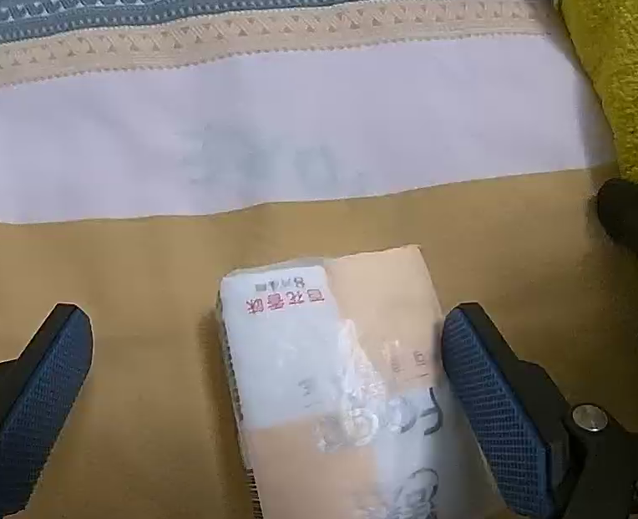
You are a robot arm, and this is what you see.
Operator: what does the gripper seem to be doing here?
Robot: it looks like it's lining up to grab a plastic-wrapped white and peach pack.
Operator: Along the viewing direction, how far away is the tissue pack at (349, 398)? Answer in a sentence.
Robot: It's about 10.4 cm away.
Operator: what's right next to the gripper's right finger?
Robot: the white and peach wrapped pack
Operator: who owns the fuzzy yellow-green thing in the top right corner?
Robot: can't tell from the photo
